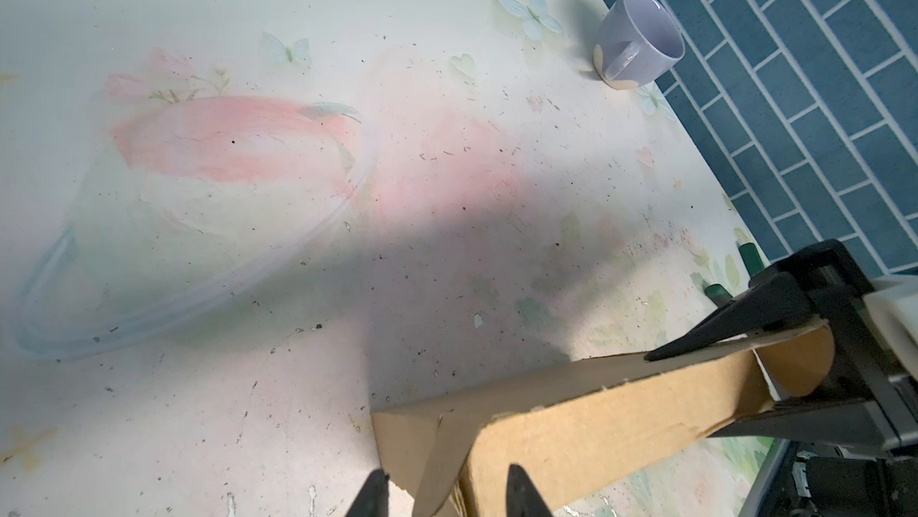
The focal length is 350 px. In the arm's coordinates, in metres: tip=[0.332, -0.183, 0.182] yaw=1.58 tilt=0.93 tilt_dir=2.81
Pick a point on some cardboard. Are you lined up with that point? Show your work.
Cardboard: at (584, 420)
Spot straight below the gripper: (336, 453)
Offset right in the picture: about 0.076 m
Offset up in the picture: about 0.015 m
Picture right, in the arm's axes = (cos(yaw), sin(yaw)) = (cos(1.58), sin(1.58)) = (-0.009, 1.000)
Picture up, in the arm's axes = (-sin(yaw), cos(yaw)) = (-1.000, -0.009)
Move = offset right * picture right + offset up * picture up = 0.076 * (-0.009, 1.000) + 0.015 * (-1.000, -0.009) = (-0.016, 0.076) m
Goal = tip + move = (0.332, -0.183) + (-0.016, 0.076) = (0.316, -0.107) m
Distance to move = sqrt((-0.016)^2 + 0.076^2) = 0.078 m
Lined up (within 0.02 m)? 0.078 >= 0.02, so no
